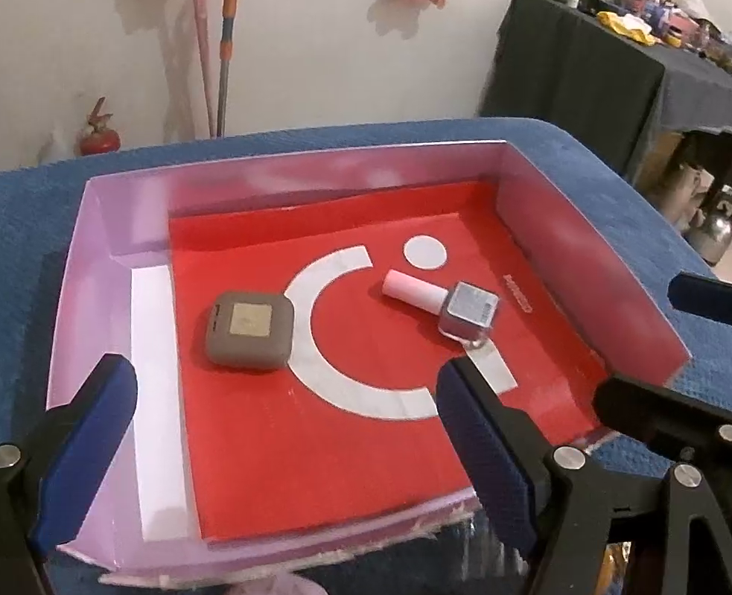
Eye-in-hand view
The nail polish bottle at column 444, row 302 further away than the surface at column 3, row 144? no
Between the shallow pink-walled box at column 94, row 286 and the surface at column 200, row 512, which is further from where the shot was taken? shallow pink-walled box at column 94, row 286
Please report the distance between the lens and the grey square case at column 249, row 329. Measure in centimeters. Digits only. 24.9
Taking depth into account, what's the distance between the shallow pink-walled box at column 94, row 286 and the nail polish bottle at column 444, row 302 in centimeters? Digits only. 21.4
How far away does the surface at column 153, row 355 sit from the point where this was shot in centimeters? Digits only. 24.6
